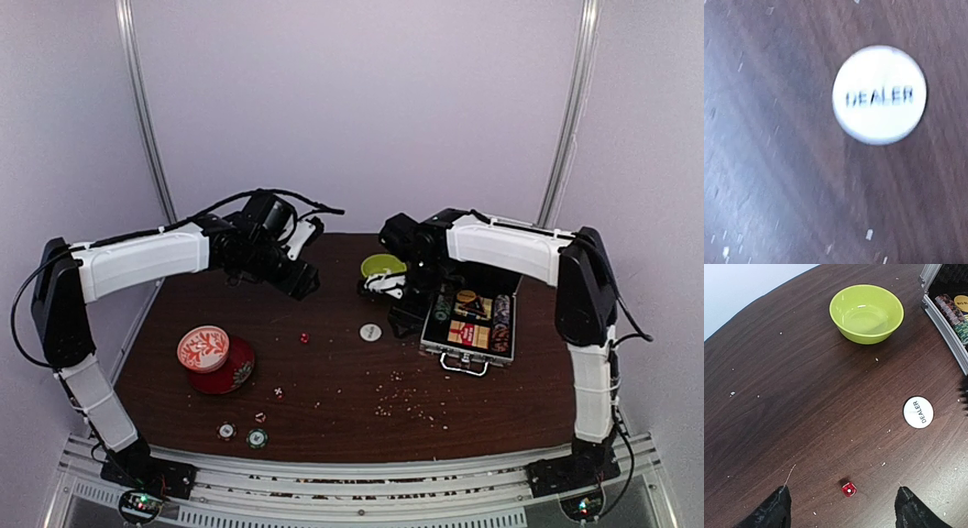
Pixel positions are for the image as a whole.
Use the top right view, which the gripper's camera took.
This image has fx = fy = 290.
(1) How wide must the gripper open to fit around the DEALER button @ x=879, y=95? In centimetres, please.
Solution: 5.0 cm
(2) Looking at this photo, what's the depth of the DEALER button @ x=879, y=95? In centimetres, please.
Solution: 14.5 cm
